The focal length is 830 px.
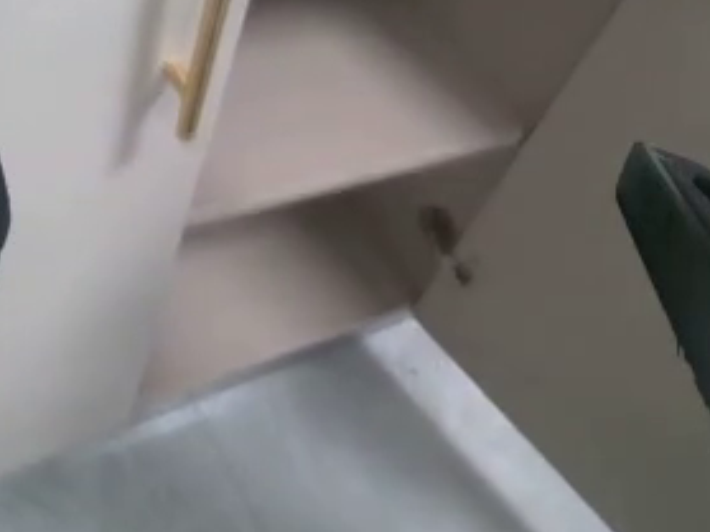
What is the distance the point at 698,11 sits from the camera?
674 mm

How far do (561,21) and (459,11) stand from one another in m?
0.115

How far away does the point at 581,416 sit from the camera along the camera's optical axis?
0.904 m

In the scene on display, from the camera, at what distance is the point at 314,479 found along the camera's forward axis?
958mm

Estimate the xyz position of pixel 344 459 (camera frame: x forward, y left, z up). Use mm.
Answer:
(987, 16, -224)

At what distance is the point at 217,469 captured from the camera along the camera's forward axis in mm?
913

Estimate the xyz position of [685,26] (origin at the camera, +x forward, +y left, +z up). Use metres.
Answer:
(0.685, -0.262, 0.192)

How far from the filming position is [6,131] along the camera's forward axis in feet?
1.321

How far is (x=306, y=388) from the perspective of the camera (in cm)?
100.9

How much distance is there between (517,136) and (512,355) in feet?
0.834

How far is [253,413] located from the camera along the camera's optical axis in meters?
0.964

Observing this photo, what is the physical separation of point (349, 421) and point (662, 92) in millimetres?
518

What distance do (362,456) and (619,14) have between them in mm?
563

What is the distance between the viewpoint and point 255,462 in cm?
93.9

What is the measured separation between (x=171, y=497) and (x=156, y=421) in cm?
8.4

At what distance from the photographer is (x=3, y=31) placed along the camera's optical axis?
353 mm

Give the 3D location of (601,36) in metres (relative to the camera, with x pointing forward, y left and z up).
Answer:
(0.740, -0.212, 0.200)
